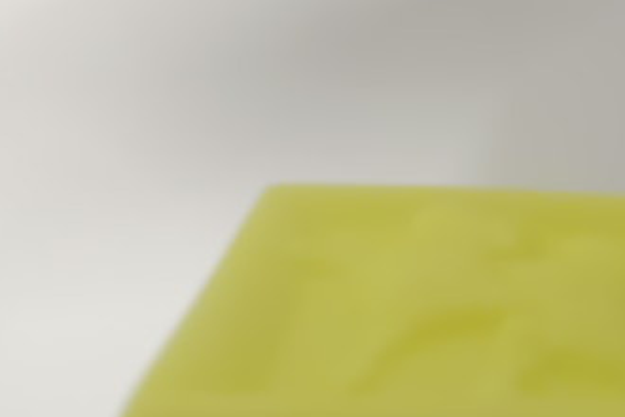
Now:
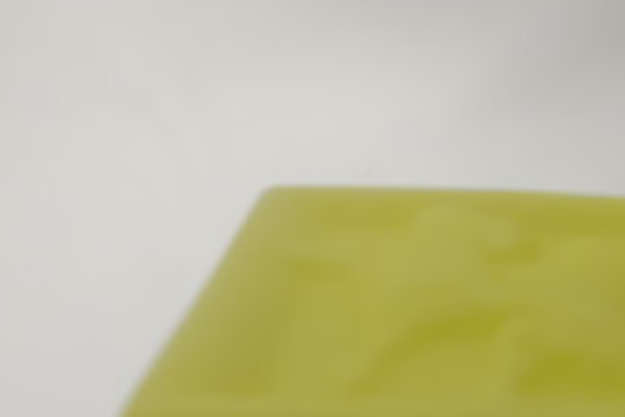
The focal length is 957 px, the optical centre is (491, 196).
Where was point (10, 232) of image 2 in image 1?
out of view
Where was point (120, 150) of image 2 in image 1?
out of view
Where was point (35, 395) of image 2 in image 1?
out of view
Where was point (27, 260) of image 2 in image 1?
out of view
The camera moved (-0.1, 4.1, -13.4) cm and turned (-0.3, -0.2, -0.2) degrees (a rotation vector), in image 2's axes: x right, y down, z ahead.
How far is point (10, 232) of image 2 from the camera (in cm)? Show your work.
In image 1: out of view, so can't triangulate
Depth ≈ 31.5 cm
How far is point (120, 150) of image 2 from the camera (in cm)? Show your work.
In image 1: out of view, so can't triangulate
Depth ≈ 30.7 cm
